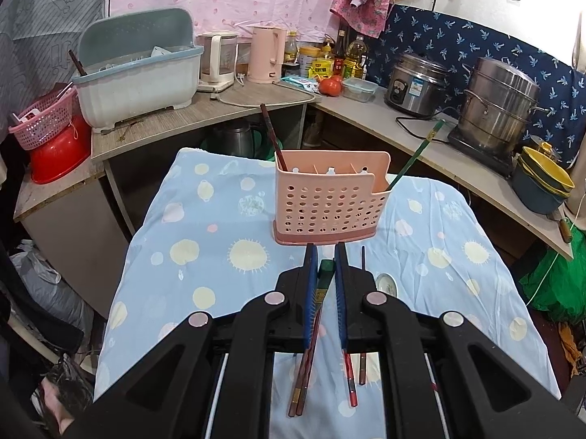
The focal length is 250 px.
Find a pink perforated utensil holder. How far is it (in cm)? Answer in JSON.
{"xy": [321, 208], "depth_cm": 37.3}
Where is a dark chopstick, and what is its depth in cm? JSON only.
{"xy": [264, 111], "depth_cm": 33.7}
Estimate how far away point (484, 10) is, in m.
0.845
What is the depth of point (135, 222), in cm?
68.0
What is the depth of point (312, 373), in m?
0.242
